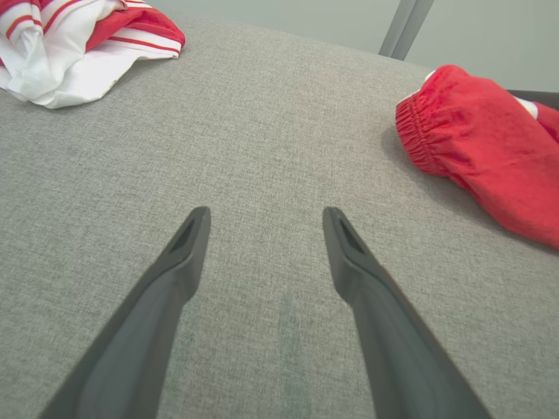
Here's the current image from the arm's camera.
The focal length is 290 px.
Prompt: I'd like the distance from the camera to the garment at (502, 157). Answer in meters. Answer in JSON.
Response: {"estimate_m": 0.177}

Prompt: I need the actual distance from the surface at (71, 220) to the garment at (502, 157), not the on-screen one. Answer in meters. Answer in JSON.
Response: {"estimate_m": 0.255}

Prompt: Farther one, the surface at (207, 67) or the surface at (434, 91)? Answer in JSON.
Response: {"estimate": "surface at (207, 67)"}

Prompt: So how far is the surface at (434, 91) from the surface at (219, 238) in meters? Answer in JSON.
Response: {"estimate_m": 0.168}

